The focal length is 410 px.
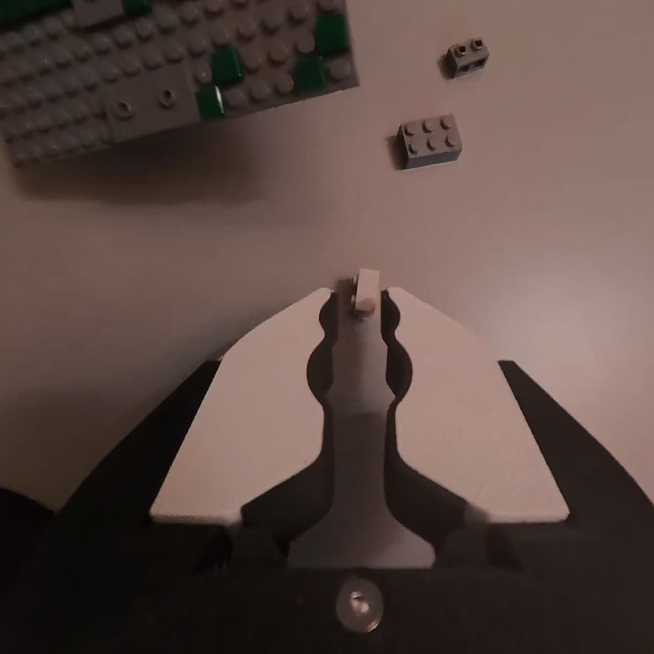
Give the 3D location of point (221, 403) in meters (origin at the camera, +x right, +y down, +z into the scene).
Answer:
(-0.021, 0.016, 0.086)

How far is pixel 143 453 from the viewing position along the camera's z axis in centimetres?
7.6

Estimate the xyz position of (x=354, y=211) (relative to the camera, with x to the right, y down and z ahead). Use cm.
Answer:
(1.3, -5.0, 17.4)

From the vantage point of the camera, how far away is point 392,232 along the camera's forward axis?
0.567 feet

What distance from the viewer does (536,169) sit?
6.87 inches

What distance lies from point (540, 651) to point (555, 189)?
0.593 feet

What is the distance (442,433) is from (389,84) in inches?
6.57

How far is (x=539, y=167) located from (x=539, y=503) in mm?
163

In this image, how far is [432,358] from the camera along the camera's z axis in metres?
0.094

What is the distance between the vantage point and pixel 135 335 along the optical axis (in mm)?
170

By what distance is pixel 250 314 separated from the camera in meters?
0.170

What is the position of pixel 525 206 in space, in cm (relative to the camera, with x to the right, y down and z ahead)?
(8.9, -5.4, 17.3)

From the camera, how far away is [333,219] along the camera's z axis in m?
0.174

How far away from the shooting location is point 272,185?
0.577 feet

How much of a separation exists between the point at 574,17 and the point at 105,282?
245mm

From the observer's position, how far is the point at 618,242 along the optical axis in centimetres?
17.0

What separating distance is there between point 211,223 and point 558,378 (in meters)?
0.160

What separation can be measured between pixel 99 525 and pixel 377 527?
0.120 meters
